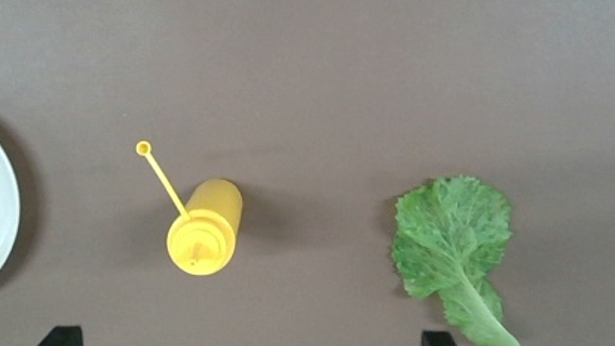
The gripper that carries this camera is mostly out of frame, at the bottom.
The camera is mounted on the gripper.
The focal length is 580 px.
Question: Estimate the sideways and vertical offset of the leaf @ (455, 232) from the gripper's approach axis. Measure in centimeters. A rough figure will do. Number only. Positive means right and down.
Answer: [16, 7]

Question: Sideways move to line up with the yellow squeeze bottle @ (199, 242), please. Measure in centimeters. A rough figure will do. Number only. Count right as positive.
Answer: -5

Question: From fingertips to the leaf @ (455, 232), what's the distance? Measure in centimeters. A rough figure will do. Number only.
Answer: 40

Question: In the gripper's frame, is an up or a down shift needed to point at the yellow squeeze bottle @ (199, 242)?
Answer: down

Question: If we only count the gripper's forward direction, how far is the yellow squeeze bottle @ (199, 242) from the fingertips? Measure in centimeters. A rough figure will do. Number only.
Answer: 22

